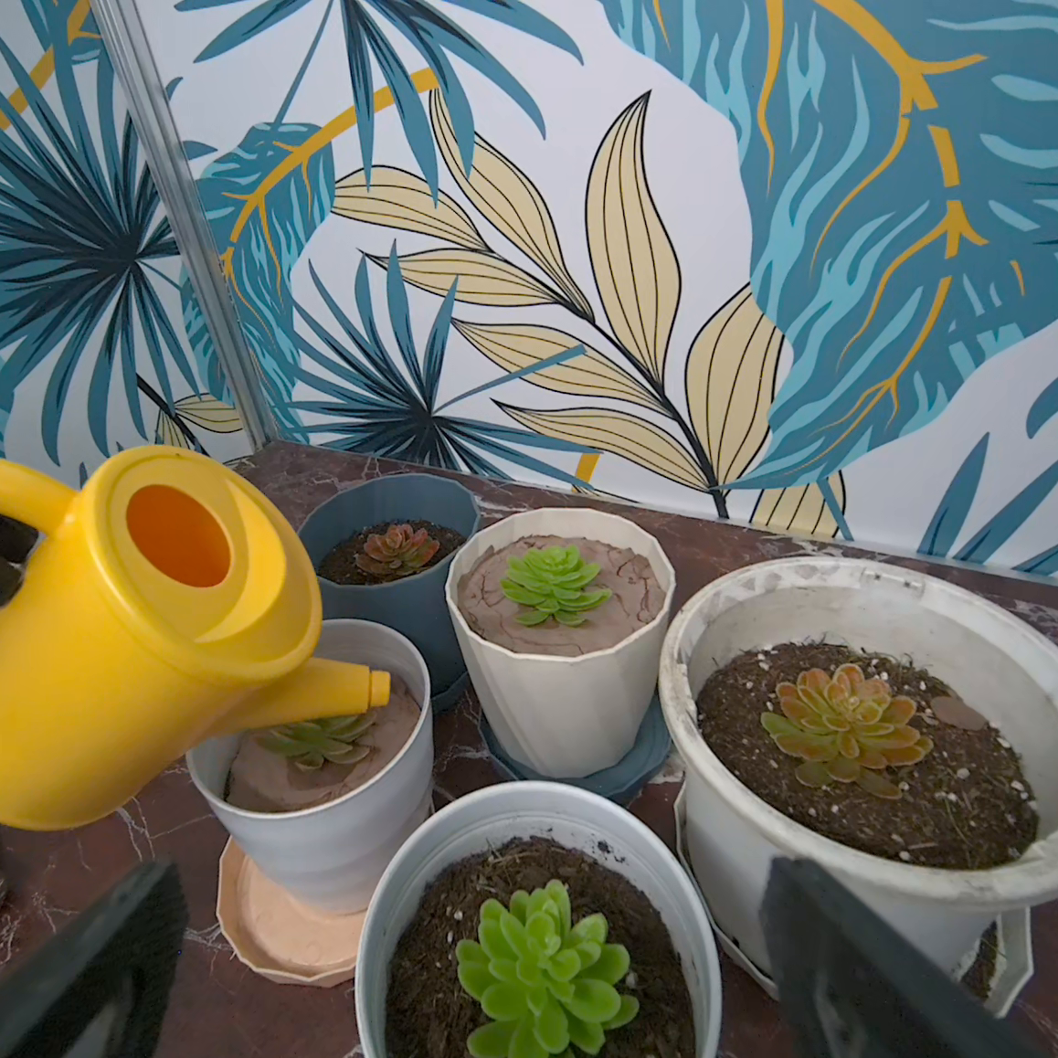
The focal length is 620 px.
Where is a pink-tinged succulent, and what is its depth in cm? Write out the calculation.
Position in the image: (846, 728)
Endpoints: (808, 785), (880, 680)
Apparent span = √((880 − 808)² + (785 − 680)²) = 127 px
Actual span ≈ 5.9 cm
Distance = focal length × actual span ÷ apparent span = 620 × 5.9 ÷ 127 = 28.8 cm
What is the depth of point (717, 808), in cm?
26.6
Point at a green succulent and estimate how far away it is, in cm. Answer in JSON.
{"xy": [542, 968], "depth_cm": 21.5}
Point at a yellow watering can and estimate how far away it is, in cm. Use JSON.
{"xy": [152, 637], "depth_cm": 18.8}
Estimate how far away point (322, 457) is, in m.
0.840
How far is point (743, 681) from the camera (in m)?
0.328
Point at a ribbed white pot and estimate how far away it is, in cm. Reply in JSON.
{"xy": [859, 603], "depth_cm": 32.3}
